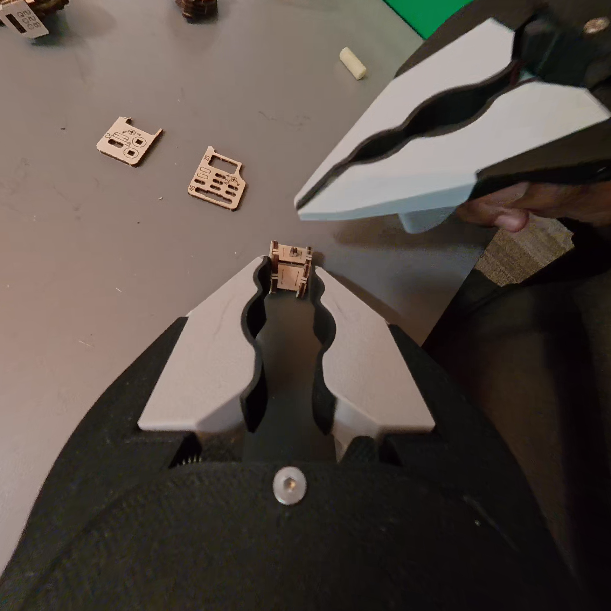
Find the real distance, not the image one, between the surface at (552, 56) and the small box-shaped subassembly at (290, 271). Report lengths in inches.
Approximately 5.2 inches.
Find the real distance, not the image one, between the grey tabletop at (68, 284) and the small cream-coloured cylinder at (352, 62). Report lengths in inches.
Approximately 10.2 inches.
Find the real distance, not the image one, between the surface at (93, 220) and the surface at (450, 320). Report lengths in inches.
Approximately 8.7 inches.
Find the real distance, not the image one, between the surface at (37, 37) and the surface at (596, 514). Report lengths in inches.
Approximately 14.1 inches.
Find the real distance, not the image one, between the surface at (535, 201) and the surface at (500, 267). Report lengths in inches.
Approximately 56.7 inches.
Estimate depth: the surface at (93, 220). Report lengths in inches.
It's 5.3 inches away.
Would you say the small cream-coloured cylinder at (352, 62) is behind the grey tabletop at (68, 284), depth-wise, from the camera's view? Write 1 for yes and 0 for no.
1
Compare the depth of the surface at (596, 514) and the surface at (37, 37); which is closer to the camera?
The surface at (596, 514).
